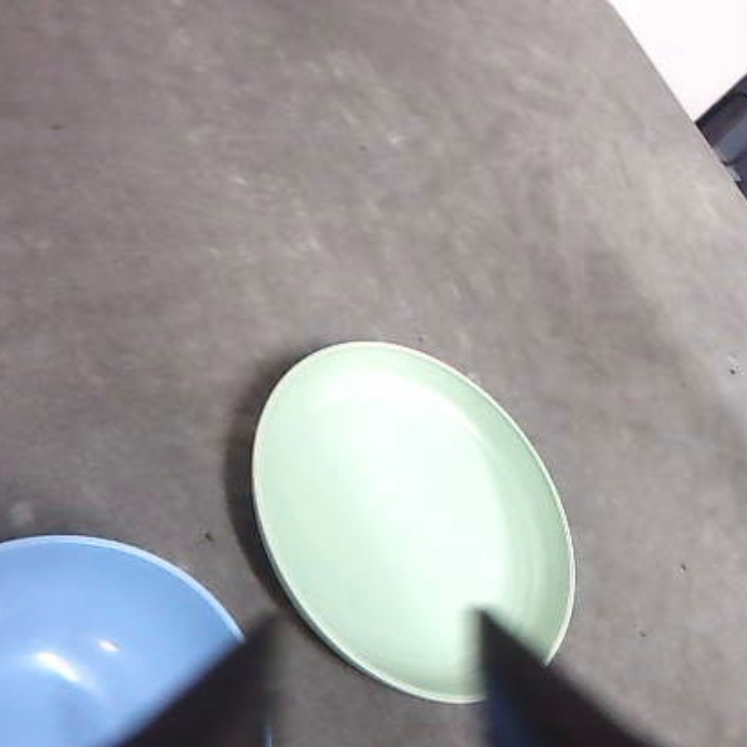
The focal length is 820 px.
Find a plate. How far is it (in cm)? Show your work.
Position in the image: (404, 509)
Edge pixels: (310, 354), (472, 624)
Span in pixels = √((472 - 310)² + (624 - 354)²) = 315 px
True span ≈ 16.4 cm
Depth = focal length · true span / span in pixels = 820 · 16.4 / 315 = 42.7 cm
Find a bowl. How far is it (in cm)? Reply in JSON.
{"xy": [8, 706], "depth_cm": 29.4}
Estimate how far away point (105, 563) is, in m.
0.299
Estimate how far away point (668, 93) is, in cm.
101.9
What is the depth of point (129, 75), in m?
0.493
